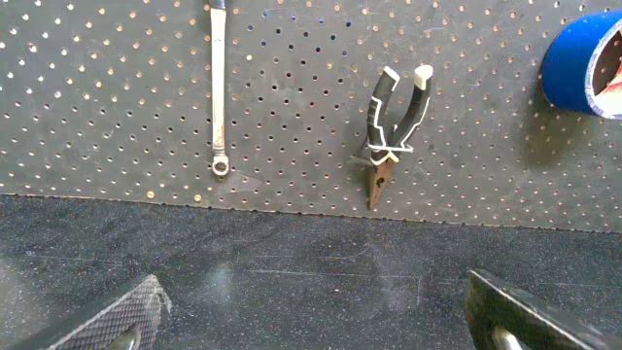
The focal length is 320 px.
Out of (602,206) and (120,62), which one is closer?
(120,62)

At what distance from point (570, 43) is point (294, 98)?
25.8 cm

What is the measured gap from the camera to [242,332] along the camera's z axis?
24.3 cm

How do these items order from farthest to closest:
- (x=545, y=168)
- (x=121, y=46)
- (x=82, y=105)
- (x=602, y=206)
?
1. (x=602, y=206)
2. (x=545, y=168)
3. (x=82, y=105)
4. (x=121, y=46)

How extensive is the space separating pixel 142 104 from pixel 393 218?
1.009ft

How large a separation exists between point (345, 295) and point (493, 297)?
8.51 inches

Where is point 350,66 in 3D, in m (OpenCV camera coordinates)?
(0.045, -0.106, 0.306)

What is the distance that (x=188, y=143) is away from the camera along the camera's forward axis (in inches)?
13.14

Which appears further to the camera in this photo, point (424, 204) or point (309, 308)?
point (424, 204)

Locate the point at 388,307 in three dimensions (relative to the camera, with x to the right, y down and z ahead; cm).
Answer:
(7.4, 11.7, 27.8)

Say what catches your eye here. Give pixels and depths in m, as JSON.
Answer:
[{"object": "slim wrench", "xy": [218, 87], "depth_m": 0.305}]

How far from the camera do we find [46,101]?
0.308 meters

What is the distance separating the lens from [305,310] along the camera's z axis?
0.873 feet

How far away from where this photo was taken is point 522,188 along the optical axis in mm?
374

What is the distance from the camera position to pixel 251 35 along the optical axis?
0.291 meters

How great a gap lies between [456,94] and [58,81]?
392mm

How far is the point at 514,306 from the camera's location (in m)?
0.075

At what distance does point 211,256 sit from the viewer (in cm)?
30.5
